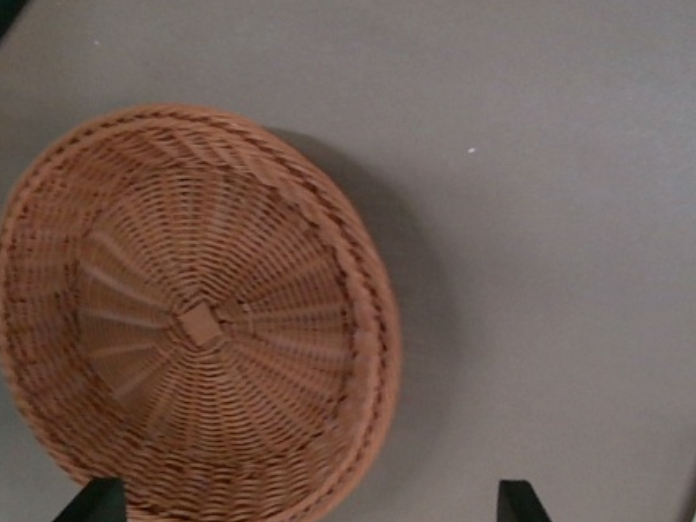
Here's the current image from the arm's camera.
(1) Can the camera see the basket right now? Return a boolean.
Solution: True
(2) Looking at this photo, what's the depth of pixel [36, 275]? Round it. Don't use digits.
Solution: Forty-five centimetres.
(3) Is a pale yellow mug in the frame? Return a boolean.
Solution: False
